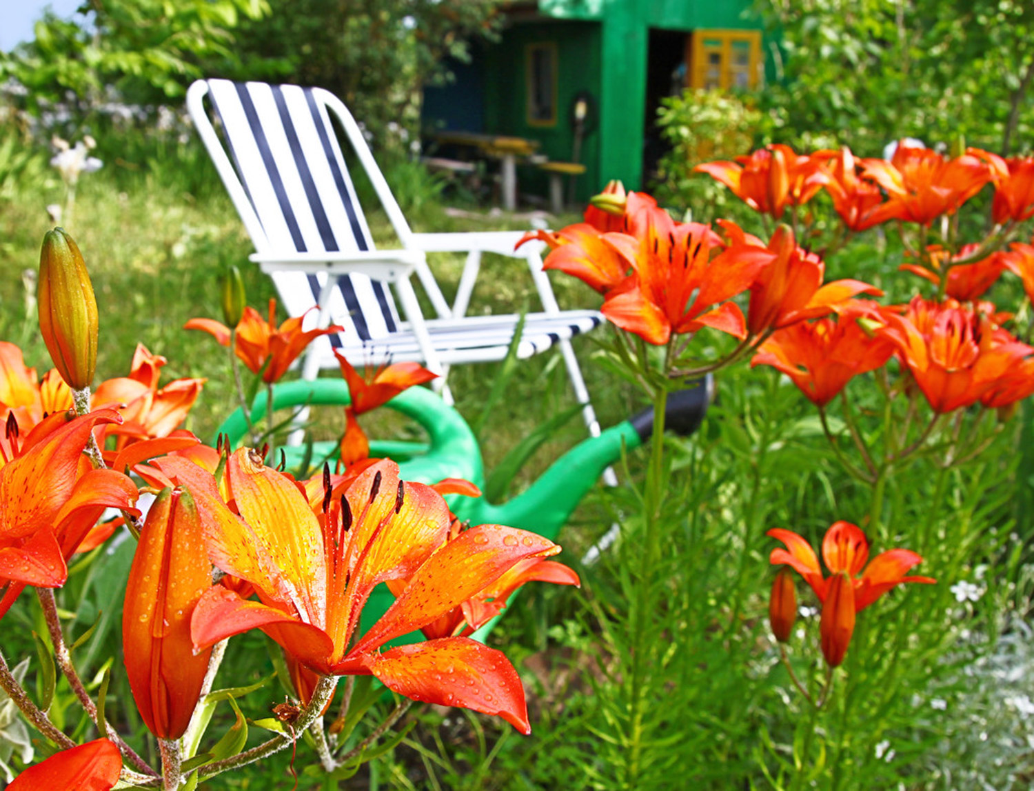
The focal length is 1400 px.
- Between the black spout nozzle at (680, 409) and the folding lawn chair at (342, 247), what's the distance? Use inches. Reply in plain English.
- The vector from the black spout nozzle at (680, 409) to the folding lawn chair at (342, 247) has a length of 54.7 in.
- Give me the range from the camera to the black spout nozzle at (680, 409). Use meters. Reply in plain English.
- The z-distance from the camera to the black spout nozzle at (680, 409) is 1.391 m.
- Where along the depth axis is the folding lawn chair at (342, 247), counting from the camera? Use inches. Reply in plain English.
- Measured from the camera, the folding lawn chair at (342, 247) is 104.6 in away.
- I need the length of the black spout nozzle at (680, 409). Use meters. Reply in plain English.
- The estimate for the length of the black spout nozzle at (680, 409) is 0.087 m.
